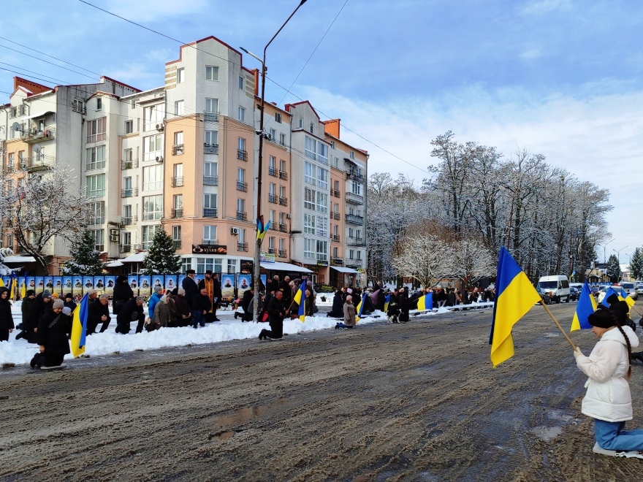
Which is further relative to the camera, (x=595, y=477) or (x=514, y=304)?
(x=514, y=304)

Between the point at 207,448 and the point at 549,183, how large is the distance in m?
66.7

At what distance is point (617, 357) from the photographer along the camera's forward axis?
195 inches

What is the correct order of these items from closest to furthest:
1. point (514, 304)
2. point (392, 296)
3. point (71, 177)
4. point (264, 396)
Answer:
1. point (514, 304)
2. point (264, 396)
3. point (392, 296)
4. point (71, 177)

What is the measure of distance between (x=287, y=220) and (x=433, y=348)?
137 feet

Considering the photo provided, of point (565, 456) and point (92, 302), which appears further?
point (92, 302)

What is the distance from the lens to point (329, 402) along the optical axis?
25.2 feet

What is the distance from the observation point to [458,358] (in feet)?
40.2

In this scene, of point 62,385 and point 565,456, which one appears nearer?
point 565,456

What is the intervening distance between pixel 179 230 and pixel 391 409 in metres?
41.1

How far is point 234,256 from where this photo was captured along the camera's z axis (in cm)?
4673

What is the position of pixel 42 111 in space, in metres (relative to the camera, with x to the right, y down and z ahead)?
(-25.94, -12.08, 52.68)

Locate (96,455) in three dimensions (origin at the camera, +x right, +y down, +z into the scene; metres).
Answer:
(-2.13, 2.03, 5.35)

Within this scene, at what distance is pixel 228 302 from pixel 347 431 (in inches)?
938

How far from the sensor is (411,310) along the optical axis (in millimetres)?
36128

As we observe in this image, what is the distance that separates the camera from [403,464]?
16.8 ft

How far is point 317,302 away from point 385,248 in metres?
33.0

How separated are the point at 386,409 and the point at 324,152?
5416cm

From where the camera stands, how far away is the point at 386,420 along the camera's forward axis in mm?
6688

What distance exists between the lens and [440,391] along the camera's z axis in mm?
8458

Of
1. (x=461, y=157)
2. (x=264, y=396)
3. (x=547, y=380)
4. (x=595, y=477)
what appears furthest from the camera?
(x=461, y=157)

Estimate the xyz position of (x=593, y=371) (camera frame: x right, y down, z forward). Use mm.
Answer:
(2449, 1173, 5037)

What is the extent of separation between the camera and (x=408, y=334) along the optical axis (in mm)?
18268
